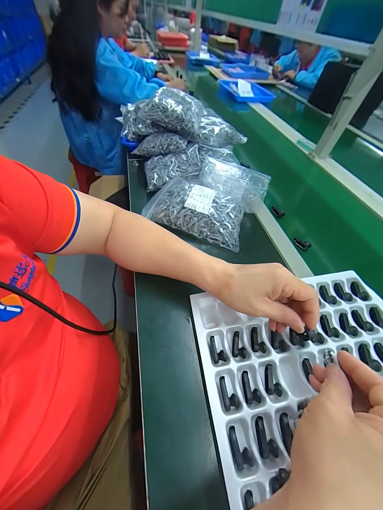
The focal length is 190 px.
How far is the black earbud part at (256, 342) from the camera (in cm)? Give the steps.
Endpoints: (254, 326), (257, 352)
Real size ≈ 3.9 cm
Size in the image = √((257 - 254)² + (352 - 326)²) = 26 px
Distance = focal length × real size / size in the image = 190 × 3.9 / 26 = 28.5 cm
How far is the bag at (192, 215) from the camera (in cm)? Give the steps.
Endpoints: (142, 209), (239, 245)
Real size ≈ 23.2 cm
Size in the image = √((239 - 142)² + (245 - 209)²) = 103 px
Distance = focal length × real size / size in the image = 190 × 23.2 / 103 = 42.8 cm
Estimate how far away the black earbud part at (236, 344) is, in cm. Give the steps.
Endpoints: (237, 331), (237, 357)
Real size ≈ 3.9 cm
Size in the image = 357 - 331 = 26 px
Distance = focal length × real size / size in the image = 190 × 3.9 / 26 = 28.5 cm
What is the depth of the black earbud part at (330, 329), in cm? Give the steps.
Endpoints: (320, 315), (338, 337)
Real size ≈ 4.5 cm
Size in the image = √((338 - 320)² + (337 - 315)²) = 28 px
Distance = focal length × real size / size in the image = 190 × 4.5 / 28 = 30.5 cm
